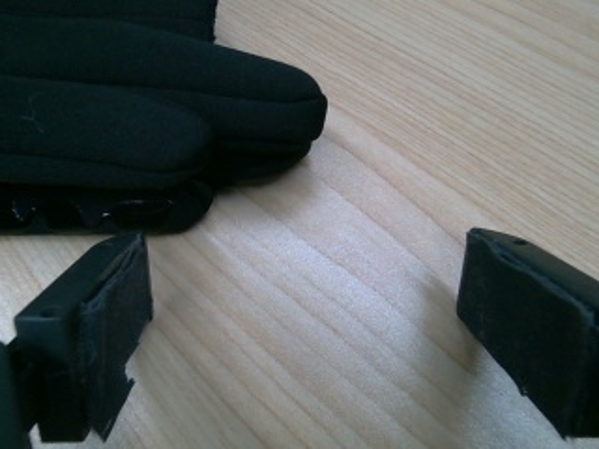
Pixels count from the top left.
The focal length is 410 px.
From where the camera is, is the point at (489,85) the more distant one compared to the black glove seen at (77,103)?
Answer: yes
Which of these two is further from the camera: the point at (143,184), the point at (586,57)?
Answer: point at (586,57)
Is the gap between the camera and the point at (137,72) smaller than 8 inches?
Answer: yes
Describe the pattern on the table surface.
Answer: light wood grain
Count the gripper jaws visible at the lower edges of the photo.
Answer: There are two gripper jaws.
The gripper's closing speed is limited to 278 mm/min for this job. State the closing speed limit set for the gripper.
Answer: 278 mm/min
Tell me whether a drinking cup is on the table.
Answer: No, there isn't.
